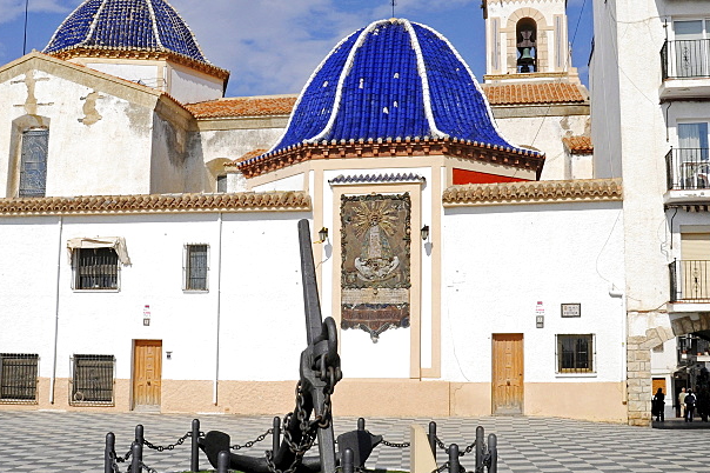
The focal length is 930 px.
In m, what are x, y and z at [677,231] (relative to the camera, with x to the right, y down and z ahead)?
(8.15, -0.15, 24.01)

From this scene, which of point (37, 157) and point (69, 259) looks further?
point (37, 157)

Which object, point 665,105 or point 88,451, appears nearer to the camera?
point 88,451

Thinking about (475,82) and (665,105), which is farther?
(475,82)

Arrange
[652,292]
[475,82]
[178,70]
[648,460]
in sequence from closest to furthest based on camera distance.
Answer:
[648,460] < [652,292] < [475,82] < [178,70]

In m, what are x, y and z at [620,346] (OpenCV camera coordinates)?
(6.58, 2.72, 23.67)

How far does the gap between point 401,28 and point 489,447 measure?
19.4m

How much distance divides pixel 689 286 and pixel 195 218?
13.1 meters

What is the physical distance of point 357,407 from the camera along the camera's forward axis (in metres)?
24.7

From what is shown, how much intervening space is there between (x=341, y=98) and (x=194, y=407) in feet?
31.7

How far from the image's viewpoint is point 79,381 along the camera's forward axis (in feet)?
86.2

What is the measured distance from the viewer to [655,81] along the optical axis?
2435 centimetres

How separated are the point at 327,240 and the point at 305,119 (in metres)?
4.41

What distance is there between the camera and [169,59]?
119ft

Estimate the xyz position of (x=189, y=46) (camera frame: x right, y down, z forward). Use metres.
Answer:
(-6.92, -7.96, 38.47)

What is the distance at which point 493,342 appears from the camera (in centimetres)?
2443

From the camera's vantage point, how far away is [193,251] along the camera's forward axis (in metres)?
26.1

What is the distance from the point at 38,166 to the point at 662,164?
65.9 ft

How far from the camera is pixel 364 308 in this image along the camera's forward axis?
81.7 ft

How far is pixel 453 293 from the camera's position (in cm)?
2462

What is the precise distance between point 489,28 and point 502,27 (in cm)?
71

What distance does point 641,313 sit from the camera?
23541 millimetres

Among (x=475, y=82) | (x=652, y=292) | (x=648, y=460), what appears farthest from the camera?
(x=475, y=82)
